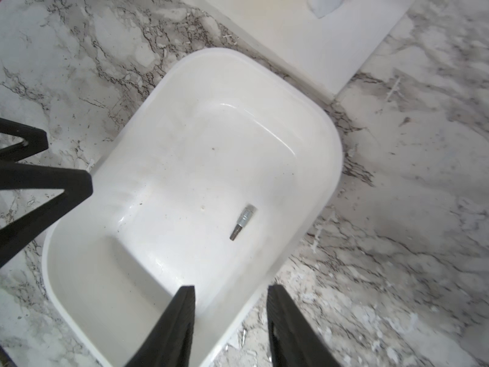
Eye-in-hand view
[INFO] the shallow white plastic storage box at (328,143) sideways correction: 7.8 centimetres to the right
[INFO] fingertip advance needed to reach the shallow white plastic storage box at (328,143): 9.3 centimetres
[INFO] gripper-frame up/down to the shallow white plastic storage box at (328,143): 4.2 centimetres up
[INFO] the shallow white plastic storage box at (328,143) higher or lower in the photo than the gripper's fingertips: higher
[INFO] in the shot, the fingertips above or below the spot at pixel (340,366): above
